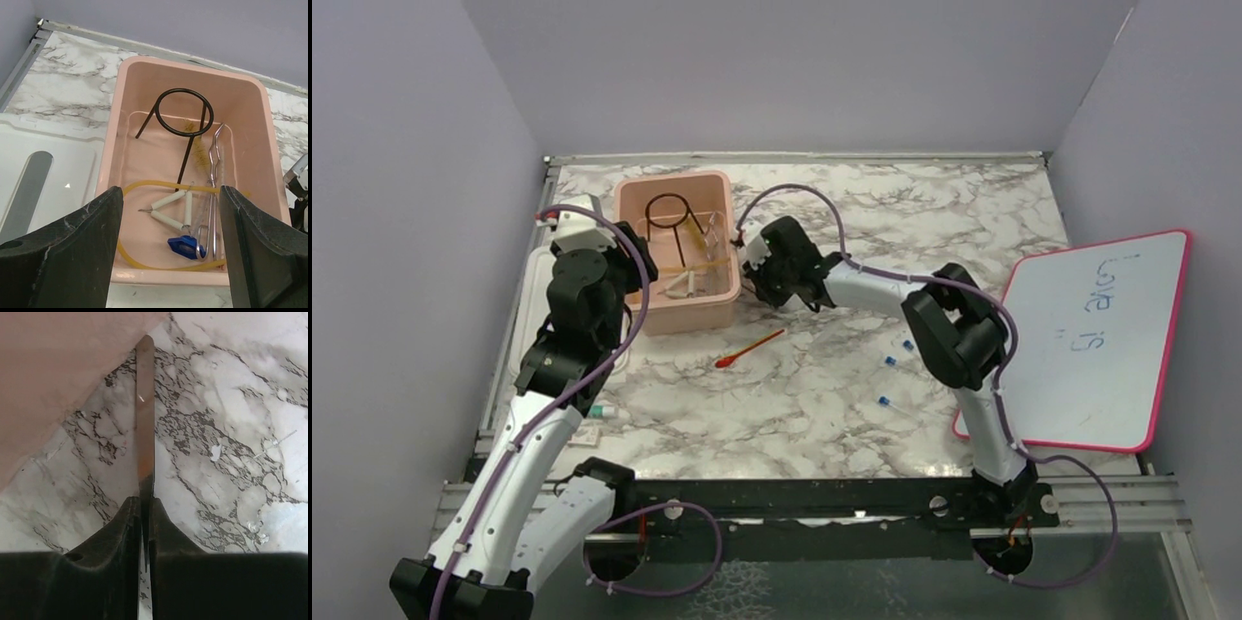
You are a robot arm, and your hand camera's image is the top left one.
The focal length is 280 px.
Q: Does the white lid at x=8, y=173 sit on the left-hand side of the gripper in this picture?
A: yep
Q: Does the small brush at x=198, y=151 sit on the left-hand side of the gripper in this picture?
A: nope
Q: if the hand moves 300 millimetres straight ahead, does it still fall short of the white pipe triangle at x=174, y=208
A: nope
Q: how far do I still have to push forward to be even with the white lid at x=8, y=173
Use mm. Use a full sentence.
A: The axial distance from the jaws to the white lid at x=8, y=173 is 159 millimetres.
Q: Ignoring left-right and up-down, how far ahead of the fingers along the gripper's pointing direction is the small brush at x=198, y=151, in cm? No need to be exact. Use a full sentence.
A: The remaining forward travel before the fingers are even with the small brush at x=198, y=151 is 22 centimetres.
